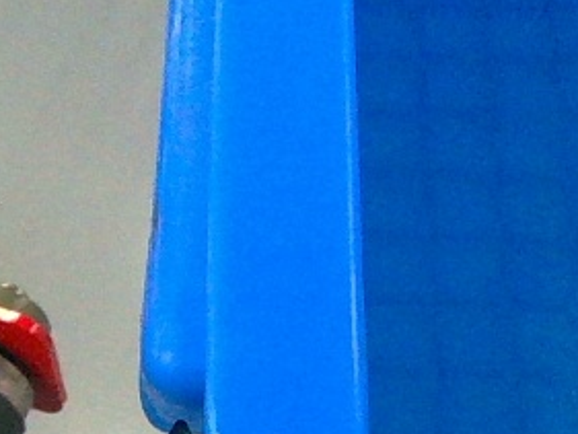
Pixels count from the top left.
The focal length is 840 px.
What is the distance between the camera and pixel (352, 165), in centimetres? Roughly 8.3 centimetres.
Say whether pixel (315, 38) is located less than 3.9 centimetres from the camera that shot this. No.
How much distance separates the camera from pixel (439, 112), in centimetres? Around 27.5 centimetres.
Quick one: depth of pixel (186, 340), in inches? Estimated at 3.6 inches.
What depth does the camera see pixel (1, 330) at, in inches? Close to 16.7 inches.
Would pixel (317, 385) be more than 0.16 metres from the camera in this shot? No.
